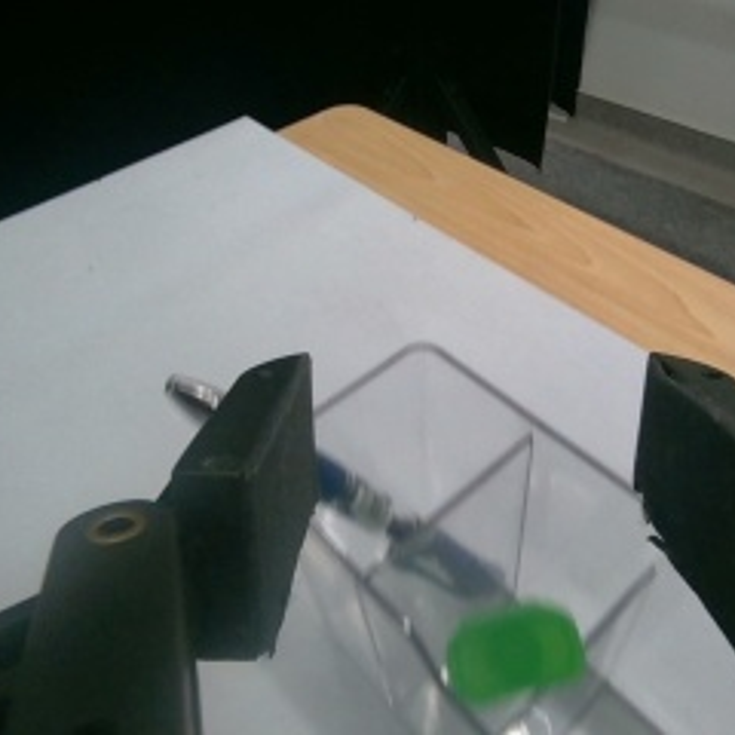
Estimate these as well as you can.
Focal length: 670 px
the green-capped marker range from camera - 115mm.
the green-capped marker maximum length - 24mm.
